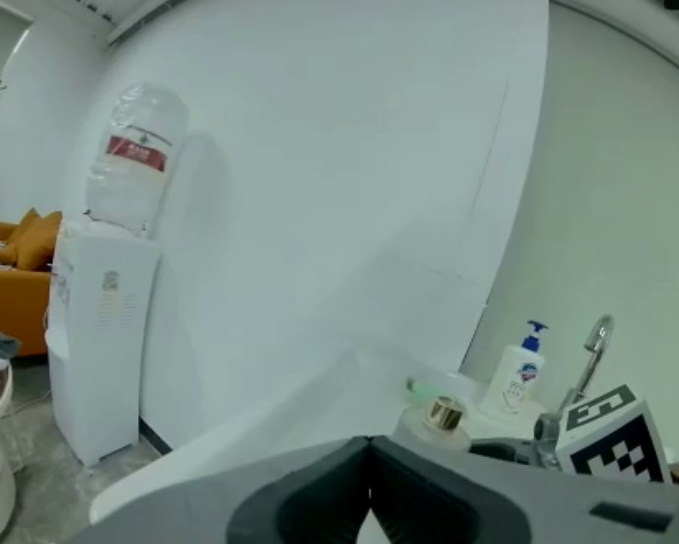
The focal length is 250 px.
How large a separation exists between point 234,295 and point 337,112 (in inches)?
23.17

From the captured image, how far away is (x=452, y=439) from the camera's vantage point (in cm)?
15.5

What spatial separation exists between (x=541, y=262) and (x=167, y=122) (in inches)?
49.04

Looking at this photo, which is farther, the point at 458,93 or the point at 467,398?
the point at 458,93

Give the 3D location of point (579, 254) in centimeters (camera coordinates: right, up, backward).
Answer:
(67.8, 7.9, -53.8)

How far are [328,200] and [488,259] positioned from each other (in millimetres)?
402

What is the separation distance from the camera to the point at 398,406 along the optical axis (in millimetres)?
369

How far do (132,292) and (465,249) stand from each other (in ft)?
3.38

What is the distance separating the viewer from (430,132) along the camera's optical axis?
1.854 feet

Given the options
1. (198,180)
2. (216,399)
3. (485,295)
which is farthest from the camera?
(198,180)

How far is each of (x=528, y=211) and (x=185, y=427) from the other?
1.34m

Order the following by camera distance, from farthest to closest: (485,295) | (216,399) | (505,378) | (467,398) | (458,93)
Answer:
1. (216,399)
2. (458,93)
3. (485,295)
4. (467,398)
5. (505,378)

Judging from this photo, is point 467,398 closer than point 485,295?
Yes

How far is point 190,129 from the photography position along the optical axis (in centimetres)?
90.1

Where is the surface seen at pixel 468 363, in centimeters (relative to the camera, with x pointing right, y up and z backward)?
(35.4, -24.3, -59.3)

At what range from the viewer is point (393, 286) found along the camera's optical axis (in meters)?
0.55

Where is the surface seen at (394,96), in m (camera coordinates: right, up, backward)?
(0.137, 0.480, -0.613)

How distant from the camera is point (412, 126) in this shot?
58.3 cm

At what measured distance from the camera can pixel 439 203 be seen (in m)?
0.54

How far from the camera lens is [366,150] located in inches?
24.22

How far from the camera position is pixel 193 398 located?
2.360 ft

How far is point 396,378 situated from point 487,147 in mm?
565

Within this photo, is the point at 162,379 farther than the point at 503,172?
Yes
